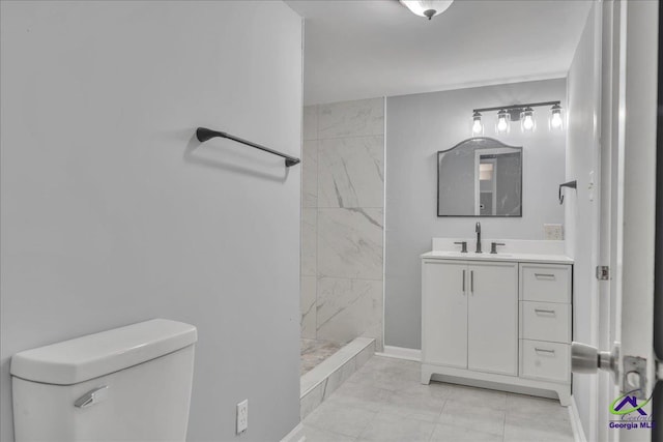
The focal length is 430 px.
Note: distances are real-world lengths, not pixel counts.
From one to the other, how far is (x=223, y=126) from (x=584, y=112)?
1.76m

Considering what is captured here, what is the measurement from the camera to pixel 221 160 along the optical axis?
5.33ft

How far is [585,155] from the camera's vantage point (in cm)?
210

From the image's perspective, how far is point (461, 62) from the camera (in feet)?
9.40

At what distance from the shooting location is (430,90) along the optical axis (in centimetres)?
350

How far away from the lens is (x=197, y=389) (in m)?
1.50

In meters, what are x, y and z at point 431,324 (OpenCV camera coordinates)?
(0.71, 0.74, 3.06)

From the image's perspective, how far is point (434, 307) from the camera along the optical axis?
3053mm

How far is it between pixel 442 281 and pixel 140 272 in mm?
2229

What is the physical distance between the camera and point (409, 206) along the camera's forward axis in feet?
11.9

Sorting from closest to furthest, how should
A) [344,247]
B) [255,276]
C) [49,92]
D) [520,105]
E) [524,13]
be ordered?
[49,92], [255,276], [524,13], [520,105], [344,247]

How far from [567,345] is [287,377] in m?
1.80

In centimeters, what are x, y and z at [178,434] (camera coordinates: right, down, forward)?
(-42, 58, 117)

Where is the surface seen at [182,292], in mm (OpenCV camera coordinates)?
(-503, 242, 1447)

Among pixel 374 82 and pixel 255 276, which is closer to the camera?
pixel 255 276

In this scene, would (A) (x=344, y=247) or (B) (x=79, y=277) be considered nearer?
(B) (x=79, y=277)

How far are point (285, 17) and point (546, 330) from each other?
2446 mm

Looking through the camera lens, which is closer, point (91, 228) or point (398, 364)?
point (91, 228)

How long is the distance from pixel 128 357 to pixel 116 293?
0.25m

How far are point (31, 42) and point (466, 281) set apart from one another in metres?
2.69

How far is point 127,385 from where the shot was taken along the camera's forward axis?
1.03m

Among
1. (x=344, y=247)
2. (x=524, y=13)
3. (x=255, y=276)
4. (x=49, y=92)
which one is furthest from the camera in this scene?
(x=344, y=247)

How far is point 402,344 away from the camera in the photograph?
12.0 feet
